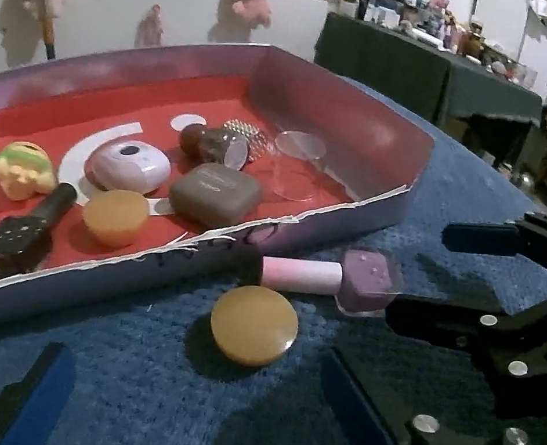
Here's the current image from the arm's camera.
Prompt: Depth-wise, how much farther is the spot at (162,91) than the spot at (140,246)?
Response: About 12.9 cm.

Prompt: Depth-wise, how much farther is the spot at (332,33) than the spot at (386,114)?
Response: About 119.1 cm.

Prompt: Depth-wise, how much farther is the spot at (482,91) than the spot at (43,84)?
Response: About 93.5 cm.

Prompt: Could you estimate how far the spot at (485,121) is from the camera?
Response: 188.2 cm or so.

Prompt: Please determine how far apart the spot at (386,114) and the spot at (332,33) are.
Response: ~143.0 cm

Prompt: How distant is the spot at (485,121) from the spot at (162,91)?
Response: That's roughly 218.9 cm.

